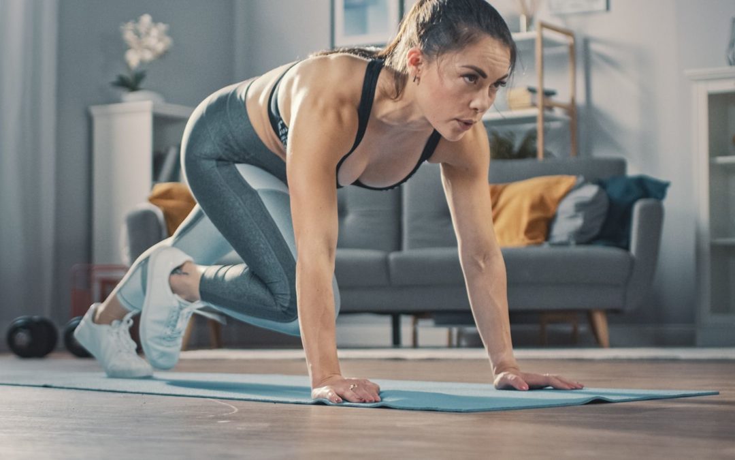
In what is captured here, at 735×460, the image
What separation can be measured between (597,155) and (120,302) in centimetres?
352

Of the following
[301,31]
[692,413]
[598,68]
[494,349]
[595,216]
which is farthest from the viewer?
[301,31]

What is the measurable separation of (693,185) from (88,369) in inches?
126

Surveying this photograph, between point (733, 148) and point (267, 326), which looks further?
point (733, 148)

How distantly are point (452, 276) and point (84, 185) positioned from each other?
229 cm

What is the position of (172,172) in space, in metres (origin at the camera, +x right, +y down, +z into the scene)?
(-1.05, -0.31, 5.28)

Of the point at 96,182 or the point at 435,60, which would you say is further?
the point at 96,182

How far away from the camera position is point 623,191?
413cm

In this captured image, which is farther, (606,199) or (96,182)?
(96,182)

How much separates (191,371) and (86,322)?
0.45 meters

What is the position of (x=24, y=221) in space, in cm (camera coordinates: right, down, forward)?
(-166, -4, 477)

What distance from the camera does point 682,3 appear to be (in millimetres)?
5031

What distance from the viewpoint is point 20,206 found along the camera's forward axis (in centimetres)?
472

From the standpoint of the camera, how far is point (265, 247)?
191 cm

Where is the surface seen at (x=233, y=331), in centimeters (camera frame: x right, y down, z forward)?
(-75, 57, 550)

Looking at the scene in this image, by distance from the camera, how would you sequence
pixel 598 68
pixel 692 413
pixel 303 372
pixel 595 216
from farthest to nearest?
pixel 598 68 → pixel 595 216 → pixel 303 372 → pixel 692 413

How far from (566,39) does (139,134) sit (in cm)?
228

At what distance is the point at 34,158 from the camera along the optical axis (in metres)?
4.79

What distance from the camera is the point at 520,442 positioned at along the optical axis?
1.02 meters

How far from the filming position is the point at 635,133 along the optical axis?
5090 mm

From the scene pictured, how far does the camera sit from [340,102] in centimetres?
161

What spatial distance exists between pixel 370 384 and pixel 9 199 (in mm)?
3600

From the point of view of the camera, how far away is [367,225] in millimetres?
4543
